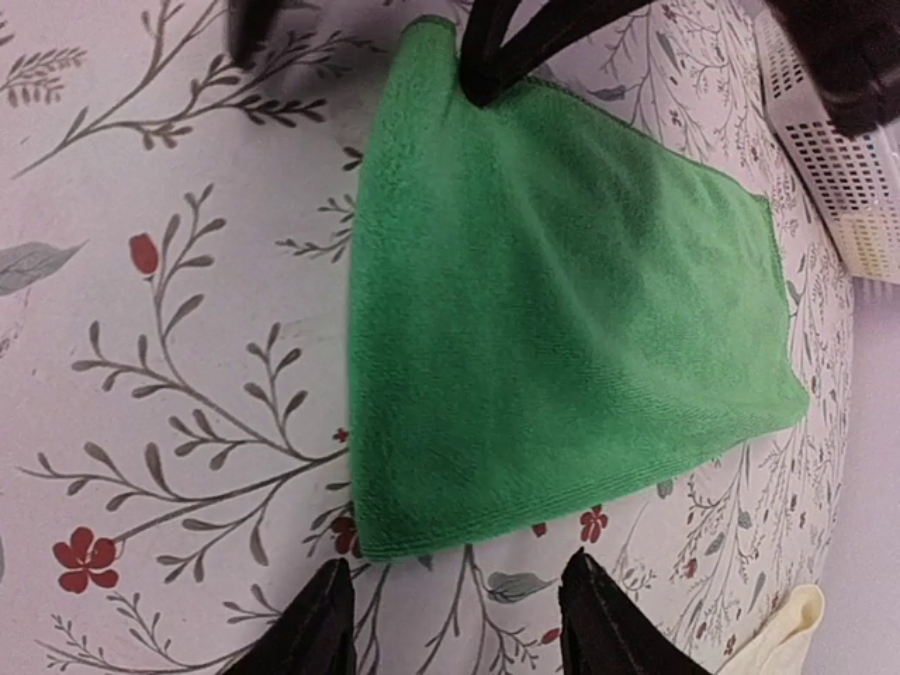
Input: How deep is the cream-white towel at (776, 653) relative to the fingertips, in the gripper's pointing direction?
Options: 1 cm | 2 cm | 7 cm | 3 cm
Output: 7 cm
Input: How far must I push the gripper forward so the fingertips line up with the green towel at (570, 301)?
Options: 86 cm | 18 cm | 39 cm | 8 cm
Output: 8 cm
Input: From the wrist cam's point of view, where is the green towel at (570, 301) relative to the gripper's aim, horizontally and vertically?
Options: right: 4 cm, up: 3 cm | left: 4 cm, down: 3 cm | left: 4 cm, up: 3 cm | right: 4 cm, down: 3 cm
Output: right: 4 cm, up: 3 cm
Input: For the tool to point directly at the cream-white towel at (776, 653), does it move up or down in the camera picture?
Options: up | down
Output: down
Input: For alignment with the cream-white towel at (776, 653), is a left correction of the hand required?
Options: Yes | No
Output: No
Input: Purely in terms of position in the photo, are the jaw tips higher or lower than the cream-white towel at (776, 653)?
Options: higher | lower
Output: higher
